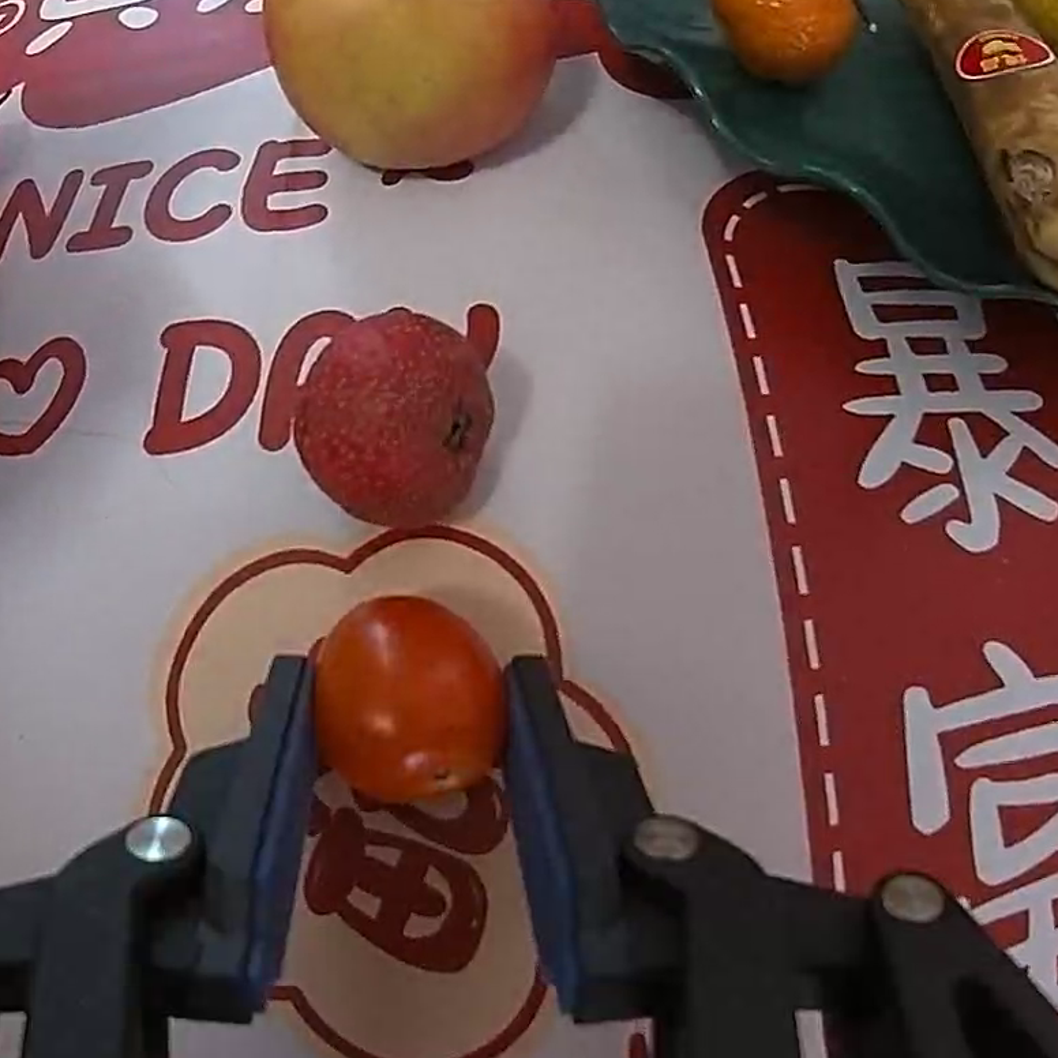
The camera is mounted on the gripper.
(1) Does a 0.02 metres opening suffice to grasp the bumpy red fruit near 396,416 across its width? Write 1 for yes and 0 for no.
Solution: 0
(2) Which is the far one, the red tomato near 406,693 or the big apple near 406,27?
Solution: the big apple
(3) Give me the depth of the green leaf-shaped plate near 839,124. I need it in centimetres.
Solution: approx. 16.9 centimetres
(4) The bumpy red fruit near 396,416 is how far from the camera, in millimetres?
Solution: approx. 124 millimetres
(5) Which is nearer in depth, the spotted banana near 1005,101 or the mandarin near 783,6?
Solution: the spotted banana
